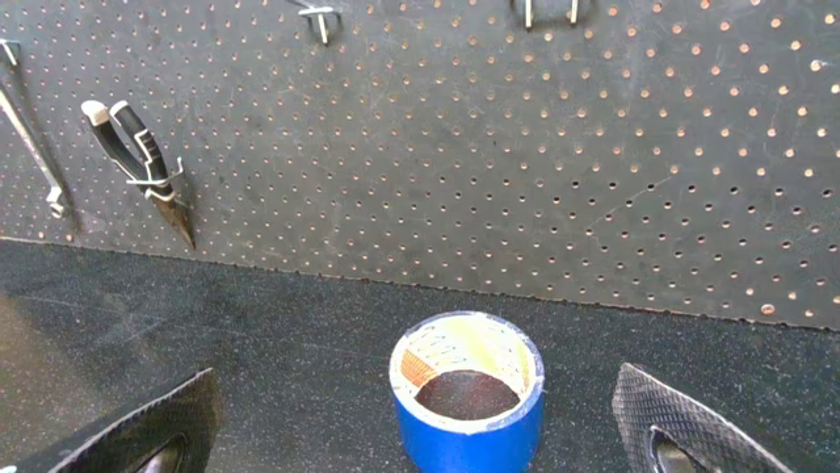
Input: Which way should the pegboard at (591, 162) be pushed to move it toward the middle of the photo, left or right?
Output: left
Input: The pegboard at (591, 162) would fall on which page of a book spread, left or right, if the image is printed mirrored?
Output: left
